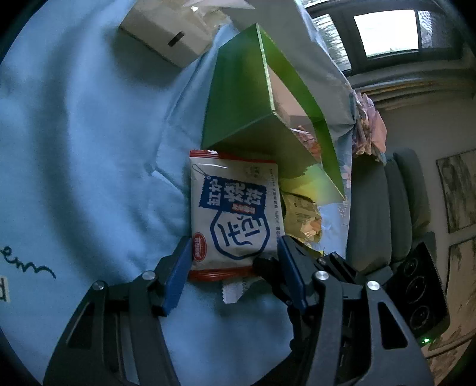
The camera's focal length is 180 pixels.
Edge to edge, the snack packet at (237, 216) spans 7.0 cm.
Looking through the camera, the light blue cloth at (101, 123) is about 8.6 cm away.
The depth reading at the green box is 13.7 cm.
